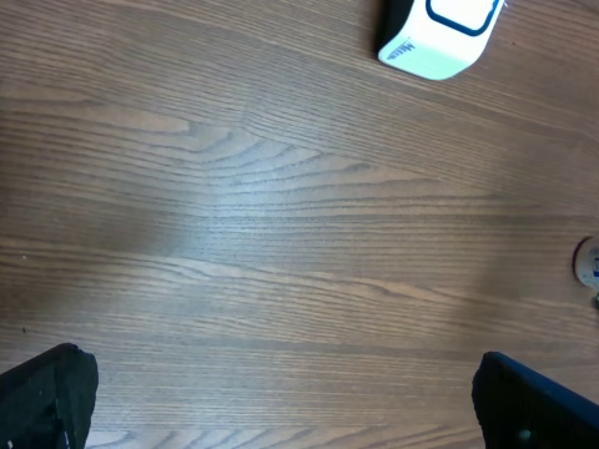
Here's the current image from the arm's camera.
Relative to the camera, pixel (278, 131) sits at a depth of 38.9 centimeters.
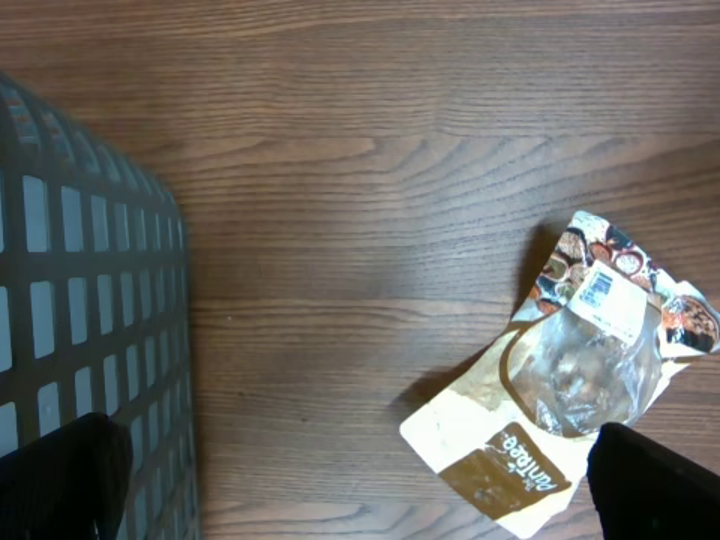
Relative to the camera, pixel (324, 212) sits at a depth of 37.4 centimeters.
